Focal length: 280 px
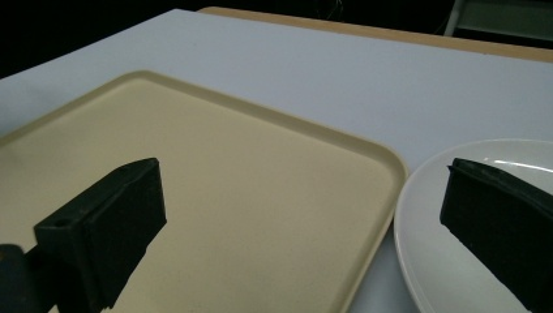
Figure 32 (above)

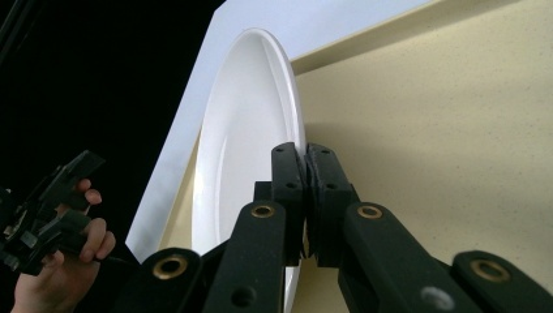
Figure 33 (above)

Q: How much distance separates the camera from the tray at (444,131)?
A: about 13.2 centimetres
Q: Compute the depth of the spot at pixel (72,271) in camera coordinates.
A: about 32.3 centimetres
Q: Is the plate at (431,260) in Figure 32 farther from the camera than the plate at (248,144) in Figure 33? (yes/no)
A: no
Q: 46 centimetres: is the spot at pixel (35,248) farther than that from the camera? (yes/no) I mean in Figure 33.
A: no
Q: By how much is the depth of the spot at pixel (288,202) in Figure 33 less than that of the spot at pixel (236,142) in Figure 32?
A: 19.4 centimetres
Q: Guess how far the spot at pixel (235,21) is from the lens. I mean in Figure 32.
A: about 53.5 centimetres
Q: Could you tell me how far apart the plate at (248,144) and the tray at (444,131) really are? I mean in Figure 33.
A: about 12.7 centimetres
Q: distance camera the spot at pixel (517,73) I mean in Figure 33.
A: about 11.6 centimetres
